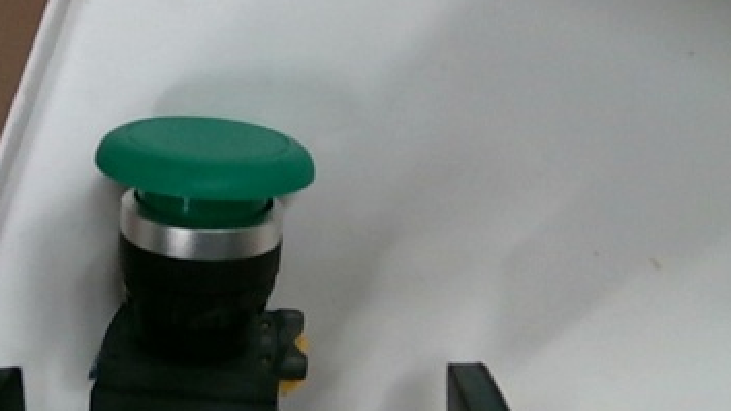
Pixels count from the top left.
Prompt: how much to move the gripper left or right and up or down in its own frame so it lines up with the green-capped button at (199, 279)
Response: left: 0.8 centimetres, then up: 2.0 centimetres

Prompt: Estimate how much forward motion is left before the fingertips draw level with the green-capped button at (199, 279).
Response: 0.7 centimetres

